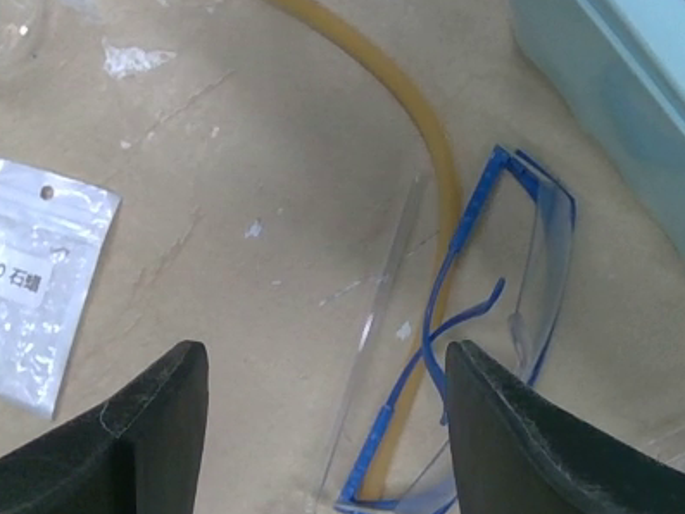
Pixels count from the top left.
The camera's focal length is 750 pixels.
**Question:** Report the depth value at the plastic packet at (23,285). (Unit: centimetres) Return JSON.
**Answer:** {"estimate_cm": 30.3}

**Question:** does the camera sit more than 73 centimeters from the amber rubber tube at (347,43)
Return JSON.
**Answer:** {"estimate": false}

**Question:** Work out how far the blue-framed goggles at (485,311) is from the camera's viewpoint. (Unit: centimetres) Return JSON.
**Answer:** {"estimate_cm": 29.0}

